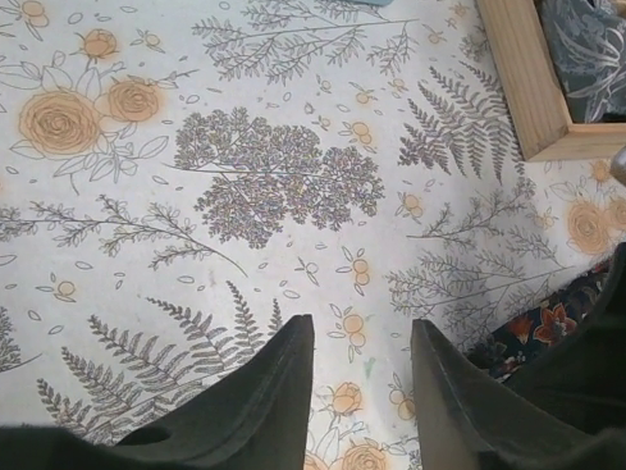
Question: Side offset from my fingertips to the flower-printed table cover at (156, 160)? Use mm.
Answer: 121 mm left

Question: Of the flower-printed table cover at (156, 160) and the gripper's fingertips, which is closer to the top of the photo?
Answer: the flower-printed table cover at (156, 160)

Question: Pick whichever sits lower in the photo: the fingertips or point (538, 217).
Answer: the fingertips

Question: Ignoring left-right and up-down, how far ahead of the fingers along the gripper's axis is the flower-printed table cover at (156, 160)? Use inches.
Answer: 6.4 in

